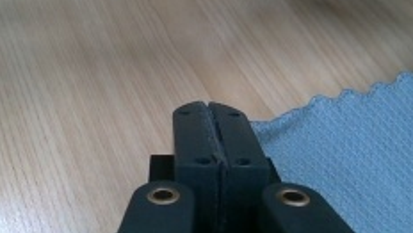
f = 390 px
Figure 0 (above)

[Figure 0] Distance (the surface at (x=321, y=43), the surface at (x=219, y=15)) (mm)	51
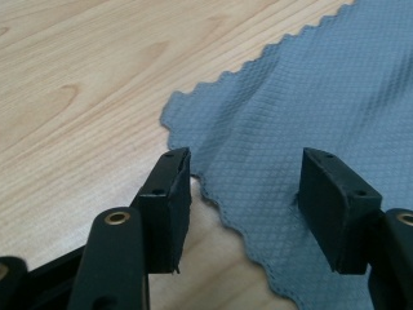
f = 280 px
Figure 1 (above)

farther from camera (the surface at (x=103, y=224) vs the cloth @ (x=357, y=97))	cloth @ (x=357, y=97)
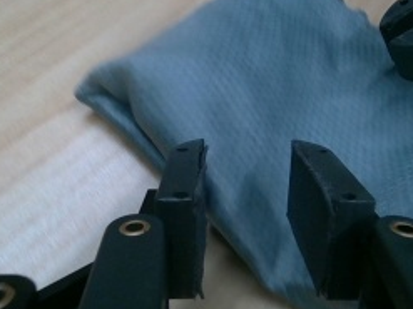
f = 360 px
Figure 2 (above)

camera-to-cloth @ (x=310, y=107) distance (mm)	132
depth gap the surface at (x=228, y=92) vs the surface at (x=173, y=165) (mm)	32
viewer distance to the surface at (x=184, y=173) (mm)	83
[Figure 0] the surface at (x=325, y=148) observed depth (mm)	163
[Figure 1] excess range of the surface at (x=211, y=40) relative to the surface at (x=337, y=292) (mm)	69
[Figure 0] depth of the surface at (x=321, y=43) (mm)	194
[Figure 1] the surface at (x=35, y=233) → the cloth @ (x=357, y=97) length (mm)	139
